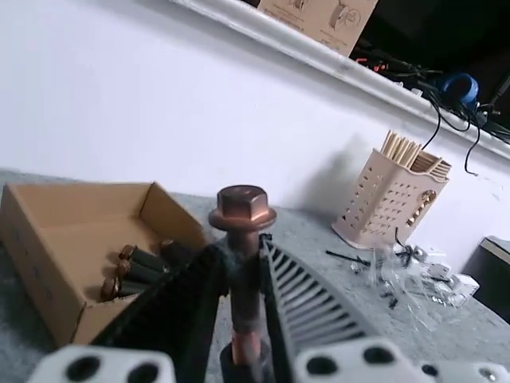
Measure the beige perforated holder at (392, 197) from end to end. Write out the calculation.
Physical span ≈ 14.9 cm
Edges: (365, 247), (408, 169)
Apparent span = √((408 − 365)² + (247 − 169)²) = 89 px
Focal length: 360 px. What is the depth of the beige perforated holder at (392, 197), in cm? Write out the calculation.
Distance = focal length × physical span ÷ apparent span = 360 × 14.9 ÷ 89 = 60.3 cm
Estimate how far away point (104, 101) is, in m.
0.42
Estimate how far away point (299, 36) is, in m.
0.45
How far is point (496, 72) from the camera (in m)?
0.88
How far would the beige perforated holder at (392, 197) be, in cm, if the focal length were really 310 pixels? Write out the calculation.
Distance = focal length × physical span ÷ apparent span = 310 × 14.9 ÷ 89 = 51.9 cm
